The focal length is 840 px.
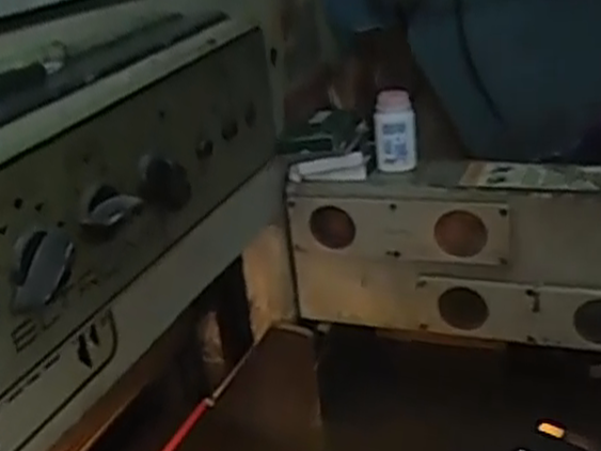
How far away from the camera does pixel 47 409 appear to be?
1.853 feet

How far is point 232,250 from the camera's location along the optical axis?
93.6 centimetres

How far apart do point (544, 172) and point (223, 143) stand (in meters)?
0.381

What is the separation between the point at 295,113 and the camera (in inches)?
36.32

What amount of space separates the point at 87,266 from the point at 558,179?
20.76 inches

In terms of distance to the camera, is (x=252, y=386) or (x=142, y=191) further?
(x=252, y=386)

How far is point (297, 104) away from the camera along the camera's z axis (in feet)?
3.064

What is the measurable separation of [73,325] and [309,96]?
54.6 cm

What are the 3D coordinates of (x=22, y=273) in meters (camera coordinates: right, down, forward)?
(-0.138, 0.024, 0.416)

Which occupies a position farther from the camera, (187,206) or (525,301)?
(525,301)

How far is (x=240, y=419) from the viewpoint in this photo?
1.023 m

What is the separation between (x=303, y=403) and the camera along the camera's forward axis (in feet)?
3.188

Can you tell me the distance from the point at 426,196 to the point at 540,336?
189 millimetres

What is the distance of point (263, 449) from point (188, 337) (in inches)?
6.62

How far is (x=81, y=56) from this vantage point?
0.639 meters

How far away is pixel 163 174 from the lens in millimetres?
517

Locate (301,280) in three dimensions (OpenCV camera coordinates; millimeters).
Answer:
(1, 62, 952)

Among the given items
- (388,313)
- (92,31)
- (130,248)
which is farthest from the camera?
(388,313)

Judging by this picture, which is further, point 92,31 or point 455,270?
point 455,270

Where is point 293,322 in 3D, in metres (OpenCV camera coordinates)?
(-0.009, 0.110, 0.961)

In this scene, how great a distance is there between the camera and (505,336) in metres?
0.890

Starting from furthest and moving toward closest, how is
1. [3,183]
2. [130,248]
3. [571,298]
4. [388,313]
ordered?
[388,313] → [571,298] → [130,248] → [3,183]

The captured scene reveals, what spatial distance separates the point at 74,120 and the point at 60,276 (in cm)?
9.1
